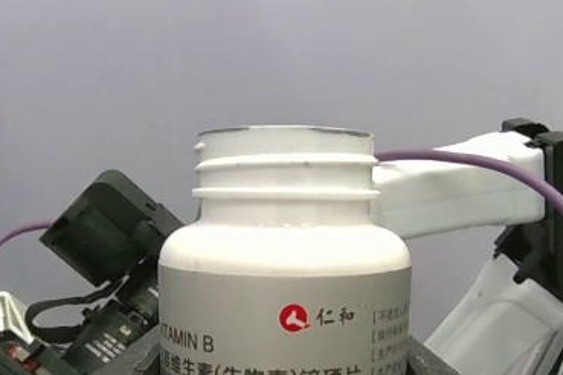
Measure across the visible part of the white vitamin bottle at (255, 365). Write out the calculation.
True size ~ 4.5 cm
Edge pixels: (162, 365), (405, 365)
Size in pixels = 405 - 162 = 243 px
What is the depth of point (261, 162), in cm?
10.2
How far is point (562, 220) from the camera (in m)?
0.400
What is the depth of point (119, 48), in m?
0.677
